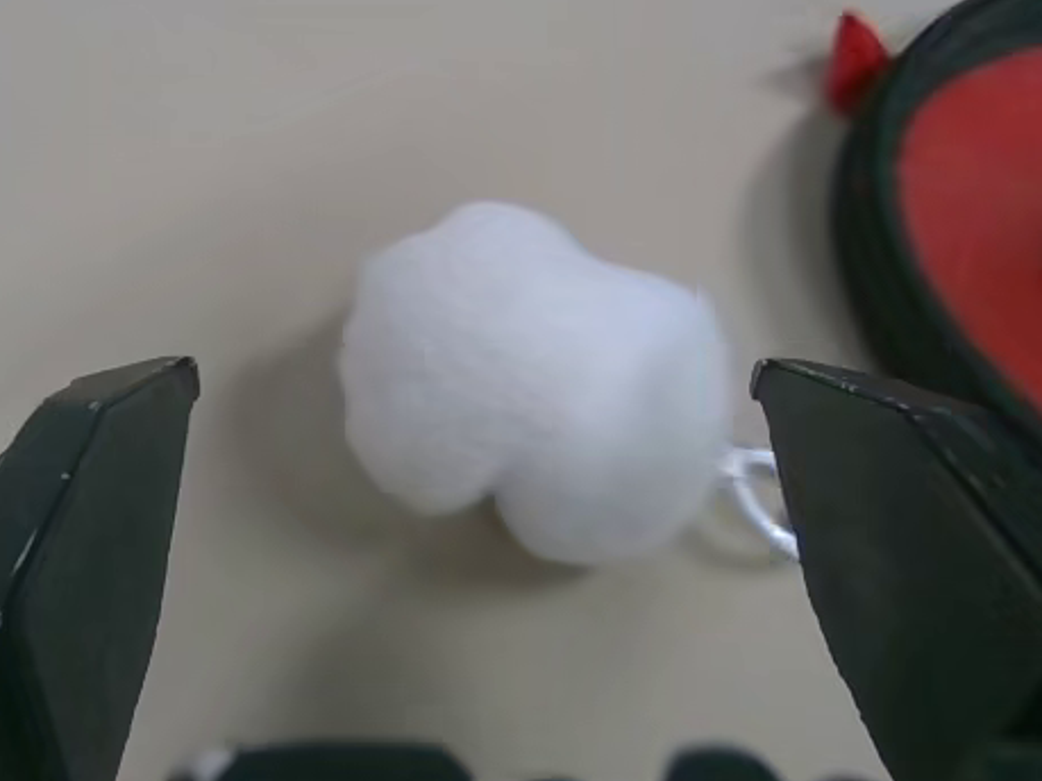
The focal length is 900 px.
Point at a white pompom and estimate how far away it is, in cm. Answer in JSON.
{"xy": [530, 373], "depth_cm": 12.2}
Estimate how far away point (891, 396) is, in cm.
8.0
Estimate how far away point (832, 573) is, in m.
0.086
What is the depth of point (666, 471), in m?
0.125
